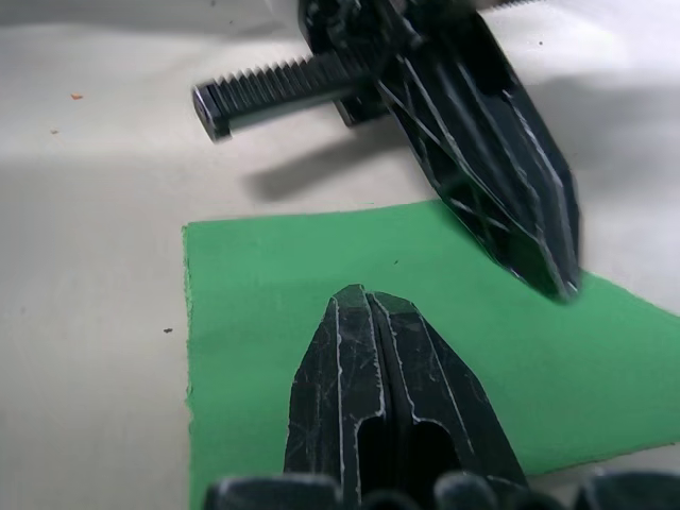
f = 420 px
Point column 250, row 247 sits 4.6in from the camera.
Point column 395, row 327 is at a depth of 2.9in.
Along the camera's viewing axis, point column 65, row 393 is 3.6in out.
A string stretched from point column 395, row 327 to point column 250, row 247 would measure 2.3in.
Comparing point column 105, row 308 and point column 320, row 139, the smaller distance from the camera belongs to point column 105, row 308.
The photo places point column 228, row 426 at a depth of 3.5in.
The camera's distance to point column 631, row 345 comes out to 4.0in.
